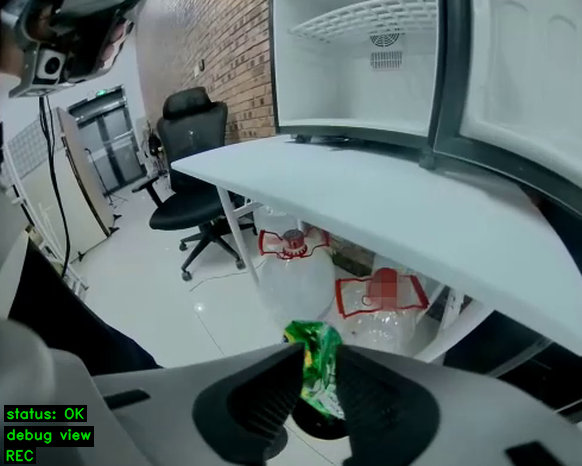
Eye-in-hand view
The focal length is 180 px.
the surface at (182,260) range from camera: 1.33 m
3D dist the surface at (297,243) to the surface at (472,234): 0.42 m
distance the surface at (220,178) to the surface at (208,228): 1.10 m
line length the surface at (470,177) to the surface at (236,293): 1.10 m
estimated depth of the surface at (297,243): 0.50 m
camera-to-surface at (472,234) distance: 0.09 m
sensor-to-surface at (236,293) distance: 1.01 m
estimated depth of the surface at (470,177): 0.19 m
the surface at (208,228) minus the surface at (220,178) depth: 0.99 m
